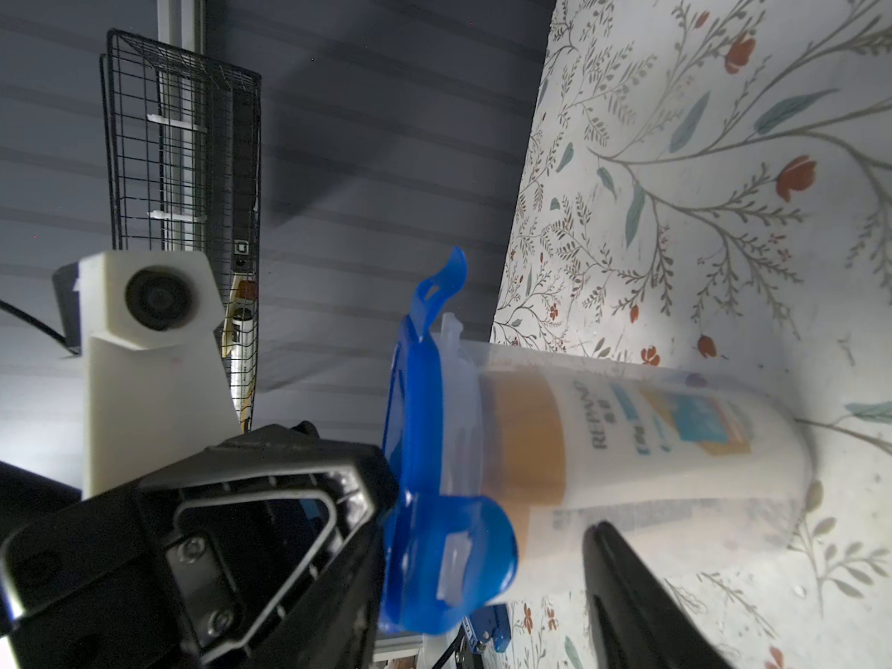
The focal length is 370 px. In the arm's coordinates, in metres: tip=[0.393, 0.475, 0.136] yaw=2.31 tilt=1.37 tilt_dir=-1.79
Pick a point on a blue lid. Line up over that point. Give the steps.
Blue lid: pixel (448, 537)
Spot straight below the gripper: (544, 542)
Gap right in the picture ≈ 0.008 m (measured in the arm's xy plane; from this camera angle, the point appears left of the landing spot)
Gap up in the picture ≈ 0.001 m
Picture right, in the arm's axes = (cos(yaw), sin(yaw)) = (cos(2.31), sin(2.31)) = (-0.674, 0.739)
Picture up, in the arm's axes = (-sin(yaw), cos(yaw)) = (-0.739, -0.674)
Move = gap right * picture right + gap up * picture up = 0.008 * (-0.674, 0.739) + 0.001 * (-0.739, -0.674) = (-0.006, 0.005) m
New position = tip + move = (0.393, 0.475) + (-0.006, 0.005) = (0.387, 0.480) m
Length of the move = sqrt((-0.006)^2 + 0.005^2) = 0.008 m
Lined up to begin with (within 0.02 m)? 0.008 < 0.02, so yes
